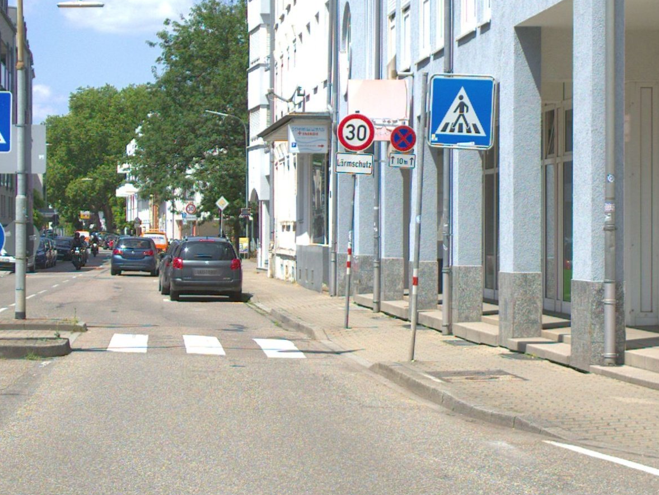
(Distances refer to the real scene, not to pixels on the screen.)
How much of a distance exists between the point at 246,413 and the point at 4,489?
527 centimetres

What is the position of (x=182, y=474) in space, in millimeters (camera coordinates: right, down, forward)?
(-954, 1456, 12394)

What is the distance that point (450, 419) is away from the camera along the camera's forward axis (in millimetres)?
16655

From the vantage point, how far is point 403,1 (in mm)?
35500

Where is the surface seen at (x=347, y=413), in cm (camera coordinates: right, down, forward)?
(16, 145, 1692)

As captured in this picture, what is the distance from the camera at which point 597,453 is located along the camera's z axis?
563 inches

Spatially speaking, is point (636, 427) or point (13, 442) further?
point (636, 427)

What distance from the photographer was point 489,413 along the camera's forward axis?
1645cm

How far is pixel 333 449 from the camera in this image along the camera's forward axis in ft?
46.0

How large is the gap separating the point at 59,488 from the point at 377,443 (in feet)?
11.7

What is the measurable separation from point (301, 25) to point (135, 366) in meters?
37.7

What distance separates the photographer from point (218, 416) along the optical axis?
645 inches

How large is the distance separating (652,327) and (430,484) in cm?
1239

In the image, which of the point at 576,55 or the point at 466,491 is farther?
the point at 576,55

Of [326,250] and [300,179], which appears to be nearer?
[326,250]

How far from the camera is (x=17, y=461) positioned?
12.9m

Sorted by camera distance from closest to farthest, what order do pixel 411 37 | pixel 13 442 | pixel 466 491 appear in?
pixel 466 491, pixel 13 442, pixel 411 37

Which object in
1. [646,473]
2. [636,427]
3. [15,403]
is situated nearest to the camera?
[646,473]

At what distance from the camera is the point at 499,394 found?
58.1 feet

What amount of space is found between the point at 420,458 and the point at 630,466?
146 centimetres

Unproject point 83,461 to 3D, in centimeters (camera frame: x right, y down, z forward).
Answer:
(-168, 145, 1307)

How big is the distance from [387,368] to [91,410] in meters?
7.43

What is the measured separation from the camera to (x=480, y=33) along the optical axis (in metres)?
27.4
